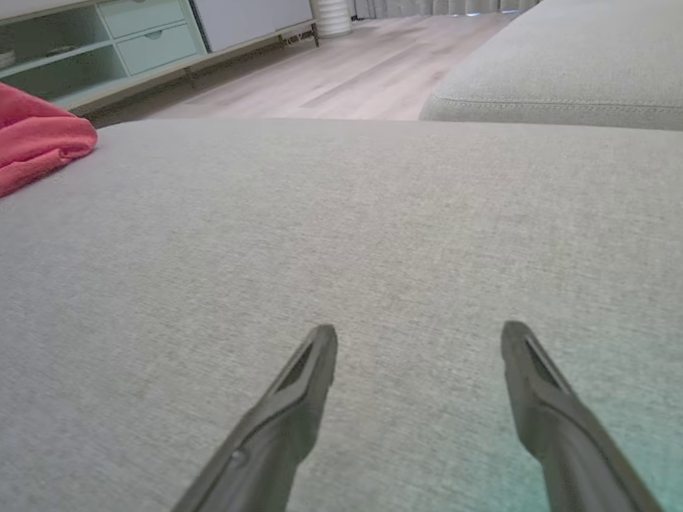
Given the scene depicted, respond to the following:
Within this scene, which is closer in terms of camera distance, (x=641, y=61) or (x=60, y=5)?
(x=641, y=61)

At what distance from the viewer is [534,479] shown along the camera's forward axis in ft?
0.306

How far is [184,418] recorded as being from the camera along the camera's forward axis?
14.0cm

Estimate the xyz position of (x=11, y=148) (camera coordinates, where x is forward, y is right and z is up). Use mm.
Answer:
(389, -271, 87)

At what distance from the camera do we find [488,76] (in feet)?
1.739

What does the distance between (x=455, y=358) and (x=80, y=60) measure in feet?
8.011

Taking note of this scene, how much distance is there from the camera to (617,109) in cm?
42.2

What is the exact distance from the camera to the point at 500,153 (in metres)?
0.251

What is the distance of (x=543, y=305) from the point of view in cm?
13.7

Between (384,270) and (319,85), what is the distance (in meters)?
2.158

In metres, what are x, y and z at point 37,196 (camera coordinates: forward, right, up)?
(0.354, -0.229, 0.044)

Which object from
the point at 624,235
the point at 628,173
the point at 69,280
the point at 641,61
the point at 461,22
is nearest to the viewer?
the point at 624,235

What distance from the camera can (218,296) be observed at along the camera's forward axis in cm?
18.7

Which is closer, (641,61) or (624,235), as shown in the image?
(624,235)

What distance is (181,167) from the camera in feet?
1.104

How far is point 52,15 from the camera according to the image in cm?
199.5

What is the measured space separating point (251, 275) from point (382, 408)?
0.318 feet

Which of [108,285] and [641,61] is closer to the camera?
[108,285]

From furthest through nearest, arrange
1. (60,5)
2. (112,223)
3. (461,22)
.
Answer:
1. (461,22)
2. (60,5)
3. (112,223)

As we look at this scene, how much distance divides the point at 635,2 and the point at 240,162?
31.89 inches

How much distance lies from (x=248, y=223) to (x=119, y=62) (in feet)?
7.334

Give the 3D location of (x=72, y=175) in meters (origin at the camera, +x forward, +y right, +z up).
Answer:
(0.379, -0.217, 0.064)
